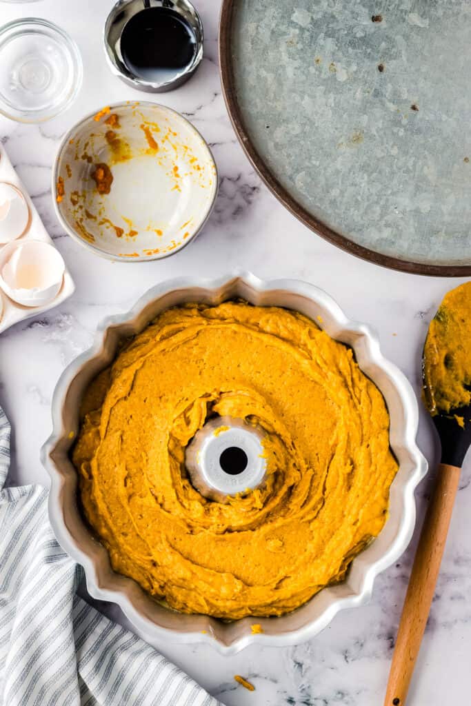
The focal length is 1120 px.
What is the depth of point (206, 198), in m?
0.809
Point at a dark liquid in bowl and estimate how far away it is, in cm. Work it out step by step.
Pixel: (157, 45)
Edge pixels: (129, 69), (185, 21)
Span in the image = √((185 - 129)² + (69 - 21)²) = 74 px
Real span ≈ 5.5 cm
Depth = focal length · real span / span in the image = 1120 · 5.5 / 74 = 83.2 cm
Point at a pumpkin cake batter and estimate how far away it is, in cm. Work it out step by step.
Pixel: (296, 442)
Edge pixels: (112, 366), (355, 553)
Span in the image = √((355 - 112)² + (553 - 366)²) = 307 px
Real span ≈ 20.7 cm
Depth = focal length · real span / span in the image = 1120 · 20.7 / 307 = 75.5 cm
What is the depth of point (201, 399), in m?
0.750
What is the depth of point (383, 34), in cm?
73.5
